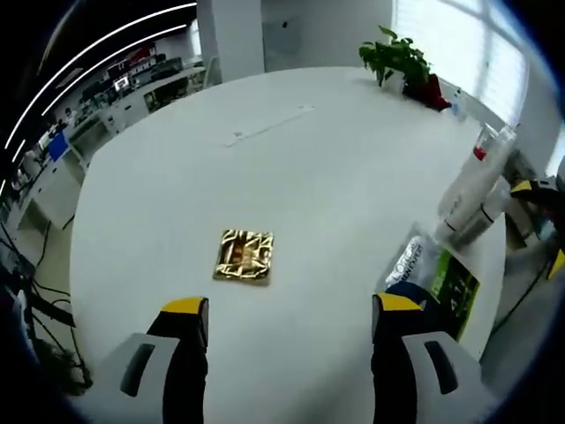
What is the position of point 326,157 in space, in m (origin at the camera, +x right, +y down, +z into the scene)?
(0.068, -0.093, 0.309)

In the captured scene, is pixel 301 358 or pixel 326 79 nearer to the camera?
pixel 301 358

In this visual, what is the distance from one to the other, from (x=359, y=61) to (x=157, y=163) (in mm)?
2616

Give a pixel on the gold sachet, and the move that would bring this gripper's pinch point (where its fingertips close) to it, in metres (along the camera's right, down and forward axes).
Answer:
(245, 256), offset (-0.043, 0.000, 0.077)

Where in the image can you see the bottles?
[472, 190]

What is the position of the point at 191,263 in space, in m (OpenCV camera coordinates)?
(-0.114, 0.062, 0.196)

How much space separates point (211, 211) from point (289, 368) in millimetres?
214

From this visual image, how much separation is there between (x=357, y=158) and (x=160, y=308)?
0.375m

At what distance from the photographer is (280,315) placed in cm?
16.3

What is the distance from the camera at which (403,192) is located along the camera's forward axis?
0.259m

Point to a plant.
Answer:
(397, 56)

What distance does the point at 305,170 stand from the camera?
0.945ft

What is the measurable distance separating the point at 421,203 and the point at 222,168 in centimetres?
33.4

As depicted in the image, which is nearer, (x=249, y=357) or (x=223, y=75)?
(x=249, y=357)

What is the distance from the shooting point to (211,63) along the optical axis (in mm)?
1114

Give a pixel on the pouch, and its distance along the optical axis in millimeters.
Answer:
(437, 279), 166 millimeters

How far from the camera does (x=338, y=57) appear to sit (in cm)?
185.1

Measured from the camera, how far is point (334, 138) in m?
0.350

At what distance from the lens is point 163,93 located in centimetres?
201.4

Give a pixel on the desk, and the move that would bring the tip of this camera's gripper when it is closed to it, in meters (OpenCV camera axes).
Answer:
[300, 149], offset (0.027, -0.162, 0.199)

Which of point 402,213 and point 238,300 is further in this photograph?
point 402,213

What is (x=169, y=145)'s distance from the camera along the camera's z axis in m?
0.368
